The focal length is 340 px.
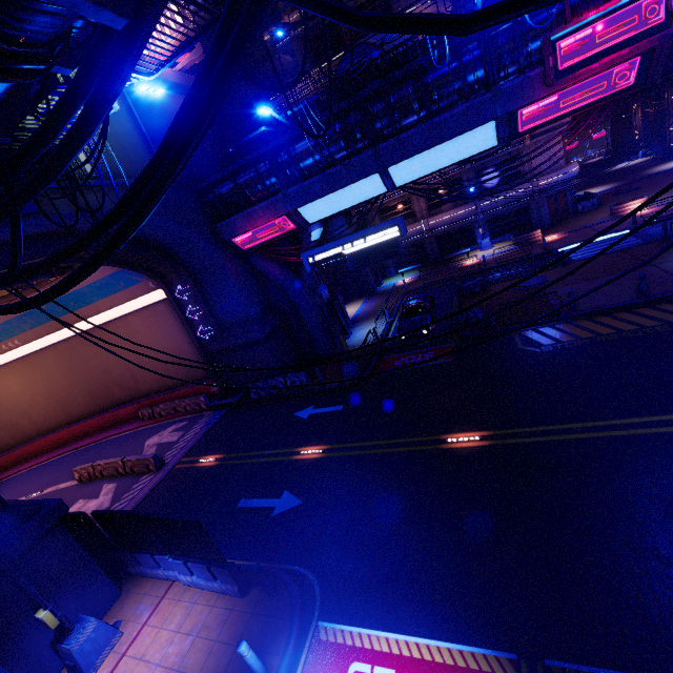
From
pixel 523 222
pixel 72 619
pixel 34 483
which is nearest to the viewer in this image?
pixel 72 619

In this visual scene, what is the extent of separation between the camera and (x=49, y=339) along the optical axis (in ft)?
83.9

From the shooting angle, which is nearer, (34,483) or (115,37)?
(115,37)

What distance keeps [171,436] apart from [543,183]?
1414 inches

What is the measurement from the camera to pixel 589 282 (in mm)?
18516

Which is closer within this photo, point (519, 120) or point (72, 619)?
point (72, 619)

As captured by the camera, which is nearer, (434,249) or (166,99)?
(166,99)

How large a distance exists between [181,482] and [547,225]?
35.9m

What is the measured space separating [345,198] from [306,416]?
37.0ft

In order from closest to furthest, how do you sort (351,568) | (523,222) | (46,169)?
(46,169)
(351,568)
(523,222)

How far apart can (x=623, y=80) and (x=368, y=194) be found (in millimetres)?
10185

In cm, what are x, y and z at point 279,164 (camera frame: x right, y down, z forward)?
(-286, -858, 1680)

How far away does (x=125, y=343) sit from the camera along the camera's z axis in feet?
81.8

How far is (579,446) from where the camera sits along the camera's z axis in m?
9.79

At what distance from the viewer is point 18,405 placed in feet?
87.9

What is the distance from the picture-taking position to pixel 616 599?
255 inches

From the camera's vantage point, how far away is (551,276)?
69.8ft

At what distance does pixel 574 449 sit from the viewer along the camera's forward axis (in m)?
9.76

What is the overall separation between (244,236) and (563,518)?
60.8ft

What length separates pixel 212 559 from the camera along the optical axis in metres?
9.27

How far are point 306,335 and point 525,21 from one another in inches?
706

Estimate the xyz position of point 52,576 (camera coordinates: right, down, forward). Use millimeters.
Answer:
(-8070, 6817, 9547)

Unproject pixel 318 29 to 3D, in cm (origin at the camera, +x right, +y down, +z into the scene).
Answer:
(-181, -3012, 3306)
